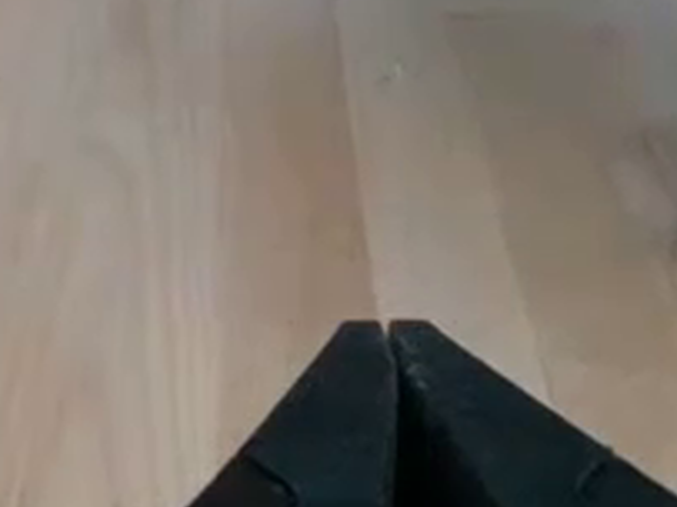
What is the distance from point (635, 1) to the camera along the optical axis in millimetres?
491

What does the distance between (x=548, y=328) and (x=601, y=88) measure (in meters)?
0.143

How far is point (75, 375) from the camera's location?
11.34 inches

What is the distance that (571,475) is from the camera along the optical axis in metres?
0.073

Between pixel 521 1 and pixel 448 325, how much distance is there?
0.205 metres

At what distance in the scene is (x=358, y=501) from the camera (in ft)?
0.226

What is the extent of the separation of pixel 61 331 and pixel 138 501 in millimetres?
58

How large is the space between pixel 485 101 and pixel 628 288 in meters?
0.100

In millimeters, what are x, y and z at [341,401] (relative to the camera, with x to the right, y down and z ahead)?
(0, 11, 85)

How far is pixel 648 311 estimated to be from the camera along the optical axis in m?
0.345

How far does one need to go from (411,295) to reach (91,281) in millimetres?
96

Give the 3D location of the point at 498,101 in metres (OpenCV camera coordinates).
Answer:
(0.061, -0.059, 0.415)

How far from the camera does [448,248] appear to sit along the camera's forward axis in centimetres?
35.0

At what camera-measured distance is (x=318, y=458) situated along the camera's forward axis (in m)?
0.075

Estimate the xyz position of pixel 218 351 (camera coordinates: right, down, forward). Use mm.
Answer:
(-34, 27, 303)

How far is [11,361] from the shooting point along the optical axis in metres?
0.288

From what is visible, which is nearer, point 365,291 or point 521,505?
point 521,505

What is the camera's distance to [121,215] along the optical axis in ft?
1.102

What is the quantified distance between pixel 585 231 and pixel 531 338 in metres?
0.057
